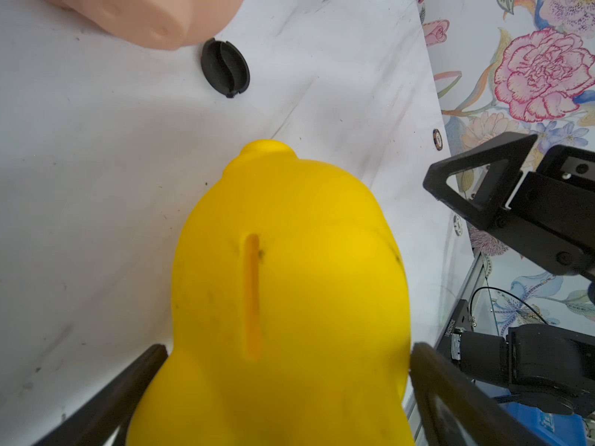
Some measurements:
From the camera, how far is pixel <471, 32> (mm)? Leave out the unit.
517
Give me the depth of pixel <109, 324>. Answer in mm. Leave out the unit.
115
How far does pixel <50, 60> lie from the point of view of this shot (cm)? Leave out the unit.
10.9
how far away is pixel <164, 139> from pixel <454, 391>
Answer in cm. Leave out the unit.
16.6
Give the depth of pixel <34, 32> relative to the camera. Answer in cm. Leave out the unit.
10.6
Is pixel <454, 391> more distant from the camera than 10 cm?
No
